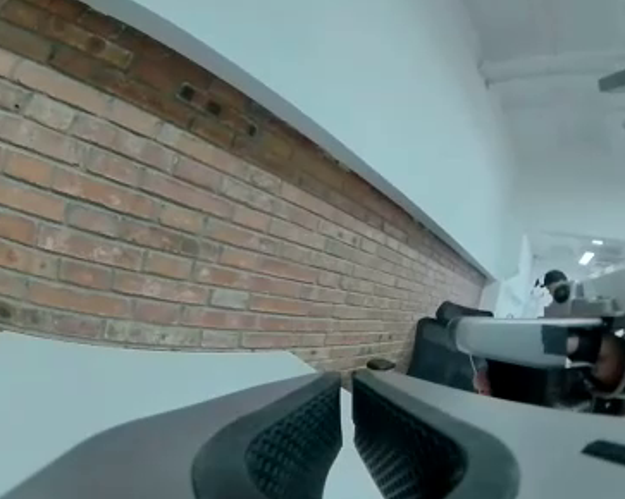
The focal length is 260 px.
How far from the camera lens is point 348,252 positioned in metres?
0.999

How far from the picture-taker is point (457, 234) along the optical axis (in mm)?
1398

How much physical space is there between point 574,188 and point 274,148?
3.465m

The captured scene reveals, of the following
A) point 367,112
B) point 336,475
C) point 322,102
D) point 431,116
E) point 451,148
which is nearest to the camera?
point 336,475

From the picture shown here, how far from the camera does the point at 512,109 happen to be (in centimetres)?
194.4

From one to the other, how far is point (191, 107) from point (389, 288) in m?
1.087

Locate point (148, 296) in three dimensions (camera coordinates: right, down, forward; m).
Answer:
(-0.390, 0.109, 0.576)

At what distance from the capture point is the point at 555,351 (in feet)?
0.392

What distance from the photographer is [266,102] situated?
0.617 m

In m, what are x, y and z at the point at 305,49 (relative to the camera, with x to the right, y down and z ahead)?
(-0.032, -0.519, 0.583)

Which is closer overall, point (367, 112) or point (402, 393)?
point (402, 393)

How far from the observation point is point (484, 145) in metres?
1.617

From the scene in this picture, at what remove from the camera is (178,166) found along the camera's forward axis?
1.909 feet

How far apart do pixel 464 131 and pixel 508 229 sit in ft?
6.171

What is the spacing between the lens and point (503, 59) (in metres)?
1.311

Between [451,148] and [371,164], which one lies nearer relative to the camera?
[371,164]

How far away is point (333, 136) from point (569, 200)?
10.626ft

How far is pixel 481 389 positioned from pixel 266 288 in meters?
0.673

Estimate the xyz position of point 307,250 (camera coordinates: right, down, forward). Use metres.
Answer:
(-0.018, 0.003, 0.867)

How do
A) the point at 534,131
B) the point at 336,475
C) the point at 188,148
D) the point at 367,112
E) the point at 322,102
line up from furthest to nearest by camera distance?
the point at 534,131 → the point at 367,112 → the point at 322,102 → the point at 188,148 → the point at 336,475

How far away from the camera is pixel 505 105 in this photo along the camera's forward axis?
1945 millimetres

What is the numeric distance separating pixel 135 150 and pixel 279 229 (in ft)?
1.422
